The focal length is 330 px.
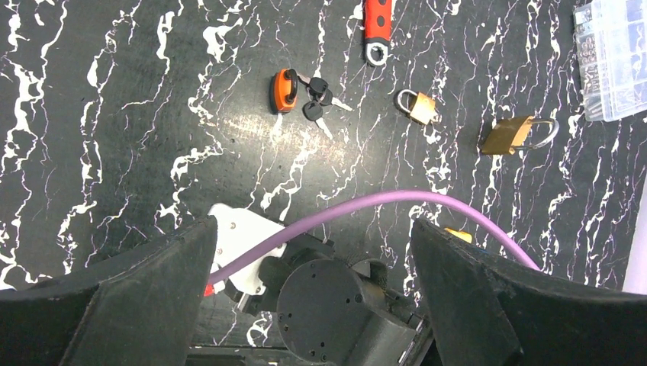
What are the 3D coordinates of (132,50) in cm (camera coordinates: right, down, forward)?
(-19.6, -14.4, 34.6)

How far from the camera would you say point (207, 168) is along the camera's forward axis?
38.0 cm

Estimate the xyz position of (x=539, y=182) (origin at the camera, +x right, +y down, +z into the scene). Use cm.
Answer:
(38.1, -0.6, 56.0)

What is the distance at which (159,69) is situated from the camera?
1.167 feet

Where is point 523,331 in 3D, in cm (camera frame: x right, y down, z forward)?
(4.3, 3.1, 6.9)

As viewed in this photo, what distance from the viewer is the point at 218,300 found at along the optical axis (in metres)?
0.396

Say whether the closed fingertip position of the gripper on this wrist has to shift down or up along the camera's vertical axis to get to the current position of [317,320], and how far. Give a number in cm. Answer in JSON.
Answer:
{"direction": "down", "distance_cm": 5.8}

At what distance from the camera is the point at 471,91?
1.632ft

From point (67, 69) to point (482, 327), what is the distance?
41.3 centimetres

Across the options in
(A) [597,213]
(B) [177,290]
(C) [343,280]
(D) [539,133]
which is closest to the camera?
(B) [177,290]

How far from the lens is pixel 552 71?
0.551 metres

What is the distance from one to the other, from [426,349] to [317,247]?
12.5 centimetres

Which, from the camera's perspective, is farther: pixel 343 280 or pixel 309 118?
pixel 309 118

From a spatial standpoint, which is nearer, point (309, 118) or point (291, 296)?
point (291, 296)

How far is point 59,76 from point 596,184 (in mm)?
838

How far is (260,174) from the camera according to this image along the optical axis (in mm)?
401

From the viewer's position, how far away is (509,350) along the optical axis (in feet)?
0.240

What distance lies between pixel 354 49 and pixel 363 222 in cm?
22.9

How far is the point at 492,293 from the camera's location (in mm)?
81

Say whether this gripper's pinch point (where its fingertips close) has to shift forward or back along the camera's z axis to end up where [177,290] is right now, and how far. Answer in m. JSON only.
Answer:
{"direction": "back", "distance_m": 0.042}

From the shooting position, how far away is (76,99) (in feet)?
1.093

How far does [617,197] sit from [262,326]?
2.314ft

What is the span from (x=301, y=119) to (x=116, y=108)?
20.4 cm

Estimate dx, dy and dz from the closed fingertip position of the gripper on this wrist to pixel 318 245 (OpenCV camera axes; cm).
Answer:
(0.3, 3.8, 16.0)

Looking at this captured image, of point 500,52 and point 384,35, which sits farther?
point 500,52

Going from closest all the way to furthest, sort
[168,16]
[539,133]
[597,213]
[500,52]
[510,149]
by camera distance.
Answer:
[168,16] → [510,149] → [500,52] → [539,133] → [597,213]

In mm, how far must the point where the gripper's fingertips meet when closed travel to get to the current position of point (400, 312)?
123
